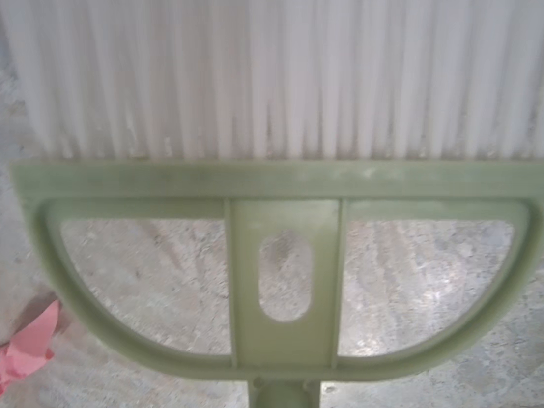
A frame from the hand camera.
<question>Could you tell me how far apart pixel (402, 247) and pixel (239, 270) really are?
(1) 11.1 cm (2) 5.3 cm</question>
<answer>1</answer>
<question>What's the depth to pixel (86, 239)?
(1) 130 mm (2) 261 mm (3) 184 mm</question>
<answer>3</answer>
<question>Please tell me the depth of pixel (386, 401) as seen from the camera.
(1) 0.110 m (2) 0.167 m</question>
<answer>2</answer>
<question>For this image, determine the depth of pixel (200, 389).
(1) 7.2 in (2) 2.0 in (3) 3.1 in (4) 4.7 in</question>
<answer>1</answer>
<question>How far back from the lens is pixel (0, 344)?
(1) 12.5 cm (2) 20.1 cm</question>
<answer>2</answer>
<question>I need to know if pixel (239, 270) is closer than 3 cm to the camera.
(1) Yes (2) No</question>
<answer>2</answer>
